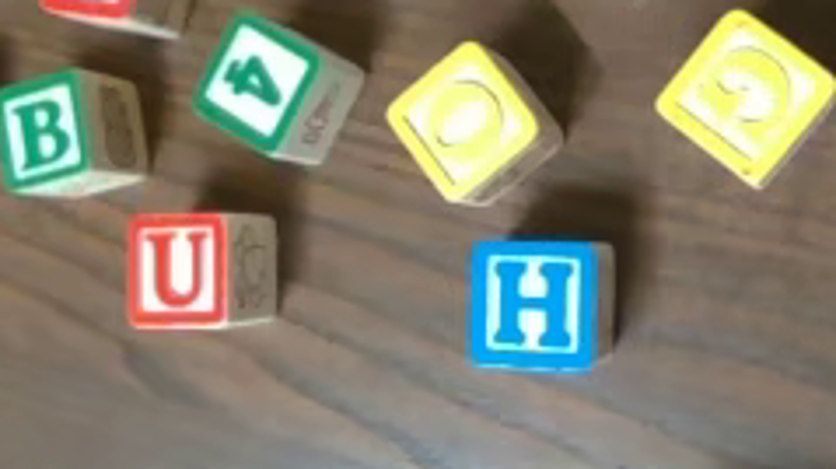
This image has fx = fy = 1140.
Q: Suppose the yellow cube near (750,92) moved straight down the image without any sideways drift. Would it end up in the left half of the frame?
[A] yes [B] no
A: [B] no
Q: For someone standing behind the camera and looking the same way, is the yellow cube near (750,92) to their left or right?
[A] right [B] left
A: [A] right
